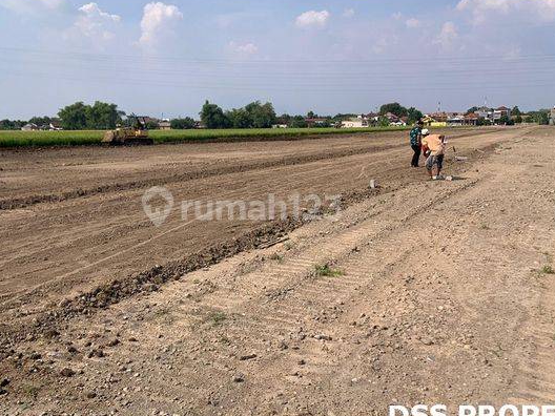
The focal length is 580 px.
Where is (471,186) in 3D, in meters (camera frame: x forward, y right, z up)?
(14.89, 4.84, 0.54)

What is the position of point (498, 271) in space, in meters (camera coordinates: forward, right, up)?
(7.08, 2.62, -0.75)

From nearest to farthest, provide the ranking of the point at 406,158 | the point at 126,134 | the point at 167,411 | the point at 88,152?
the point at 167,411 < the point at 406,158 < the point at 88,152 < the point at 126,134

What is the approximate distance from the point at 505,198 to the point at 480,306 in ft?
25.3

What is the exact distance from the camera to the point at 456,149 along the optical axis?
3088cm

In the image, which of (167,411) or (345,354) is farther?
(345,354)

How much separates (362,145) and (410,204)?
27182 mm

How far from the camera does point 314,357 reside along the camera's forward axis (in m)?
4.65

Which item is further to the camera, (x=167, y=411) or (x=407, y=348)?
(x=407, y=348)

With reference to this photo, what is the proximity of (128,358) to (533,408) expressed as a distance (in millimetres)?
2954

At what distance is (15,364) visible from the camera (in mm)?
4454

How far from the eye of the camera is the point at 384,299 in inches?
237

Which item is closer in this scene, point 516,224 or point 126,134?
point 516,224

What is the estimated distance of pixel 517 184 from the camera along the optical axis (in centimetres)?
1542

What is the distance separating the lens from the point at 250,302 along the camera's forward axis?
19.4 feet

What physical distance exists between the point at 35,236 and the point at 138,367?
532 cm

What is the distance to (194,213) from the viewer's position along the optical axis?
11258 mm

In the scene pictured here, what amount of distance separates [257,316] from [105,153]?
25.6 meters

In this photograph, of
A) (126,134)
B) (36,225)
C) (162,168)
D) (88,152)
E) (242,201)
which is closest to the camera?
(36,225)

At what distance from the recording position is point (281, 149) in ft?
116

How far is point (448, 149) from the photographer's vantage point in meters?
31.8

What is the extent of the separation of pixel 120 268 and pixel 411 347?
12.7 ft

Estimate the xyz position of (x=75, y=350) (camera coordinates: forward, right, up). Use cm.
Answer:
(471, -167, -118)
